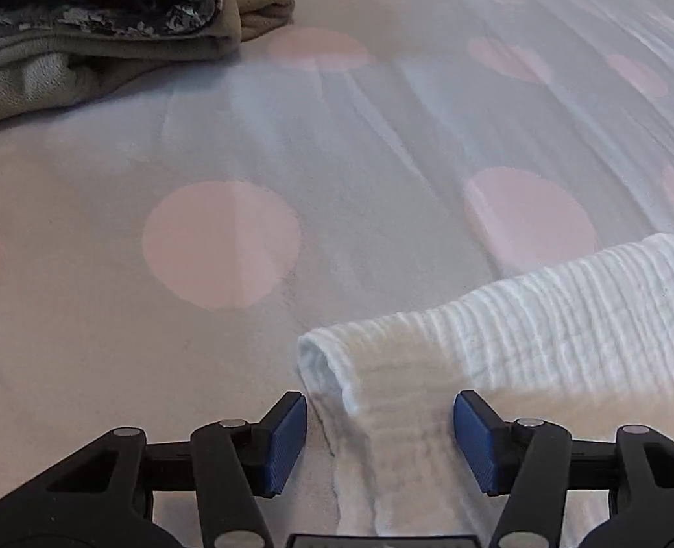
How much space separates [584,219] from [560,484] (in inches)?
7.26

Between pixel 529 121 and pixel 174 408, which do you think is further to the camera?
pixel 529 121

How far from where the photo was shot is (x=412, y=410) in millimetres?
141

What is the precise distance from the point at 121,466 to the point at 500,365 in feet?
0.391

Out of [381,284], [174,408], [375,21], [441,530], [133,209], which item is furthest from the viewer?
[375,21]

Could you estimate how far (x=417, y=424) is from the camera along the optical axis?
0.139 metres

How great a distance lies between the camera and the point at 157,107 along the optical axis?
0.263m

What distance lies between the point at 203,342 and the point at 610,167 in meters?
0.242

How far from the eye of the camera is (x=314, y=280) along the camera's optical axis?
0.628ft

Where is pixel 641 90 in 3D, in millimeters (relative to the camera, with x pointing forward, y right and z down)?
(332, 255, -160)

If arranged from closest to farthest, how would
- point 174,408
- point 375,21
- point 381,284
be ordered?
point 174,408, point 381,284, point 375,21

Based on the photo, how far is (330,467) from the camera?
0.471 ft

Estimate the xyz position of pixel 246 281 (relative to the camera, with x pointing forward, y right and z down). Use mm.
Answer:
(194, -36, 3)

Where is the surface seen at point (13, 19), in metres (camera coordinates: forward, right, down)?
(0.207, -0.193, -0.148)

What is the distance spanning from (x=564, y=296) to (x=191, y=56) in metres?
0.261

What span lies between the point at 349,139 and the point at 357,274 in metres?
0.089

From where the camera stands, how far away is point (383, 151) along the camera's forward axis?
242 millimetres

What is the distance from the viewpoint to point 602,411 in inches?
5.88

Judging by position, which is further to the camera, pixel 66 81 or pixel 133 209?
pixel 66 81

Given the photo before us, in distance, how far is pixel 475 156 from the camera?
24.6cm

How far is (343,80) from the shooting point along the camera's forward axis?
11.13 inches

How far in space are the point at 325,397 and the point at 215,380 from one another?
4.5 cm

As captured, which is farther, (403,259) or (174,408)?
(403,259)
